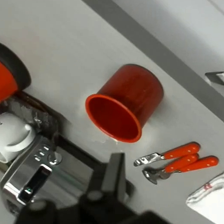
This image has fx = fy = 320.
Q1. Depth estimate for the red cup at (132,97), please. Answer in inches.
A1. Roughly 16.6 in from the viewpoint.

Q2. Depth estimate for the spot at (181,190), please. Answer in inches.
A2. Roughly 25.5 in from the viewpoint.

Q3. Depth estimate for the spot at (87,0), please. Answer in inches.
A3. Roughly 17.4 in from the viewpoint.

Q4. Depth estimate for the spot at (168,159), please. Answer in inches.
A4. Roughly 23.2 in from the viewpoint.

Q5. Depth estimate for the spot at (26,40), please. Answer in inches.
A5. Roughly 23.2 in from the viewpoint.

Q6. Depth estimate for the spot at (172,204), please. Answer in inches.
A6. Roughly 28.3 in from the viewpoint.

